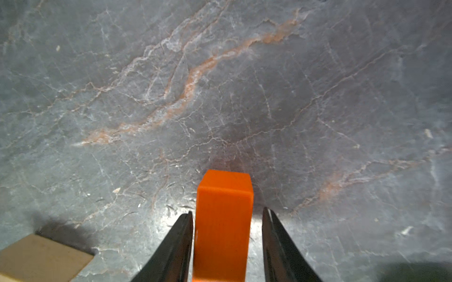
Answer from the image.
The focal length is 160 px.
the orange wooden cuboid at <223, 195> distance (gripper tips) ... 0.027 m
